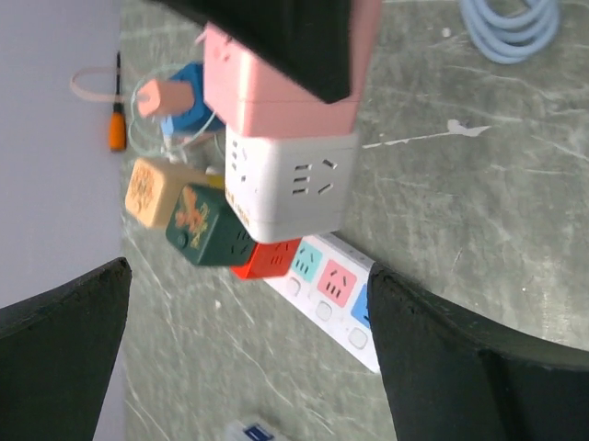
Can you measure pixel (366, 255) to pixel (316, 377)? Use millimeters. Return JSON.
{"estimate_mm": 146}

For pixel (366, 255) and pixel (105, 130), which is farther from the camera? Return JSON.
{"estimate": "pixel (105, 130)"}

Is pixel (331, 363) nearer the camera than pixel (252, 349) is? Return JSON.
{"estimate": true}

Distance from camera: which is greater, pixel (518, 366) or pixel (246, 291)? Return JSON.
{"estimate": "pixel (246, 291)"}

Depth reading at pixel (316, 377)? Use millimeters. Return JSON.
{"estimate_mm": 424}

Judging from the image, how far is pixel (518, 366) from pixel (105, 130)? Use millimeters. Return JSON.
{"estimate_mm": 746}

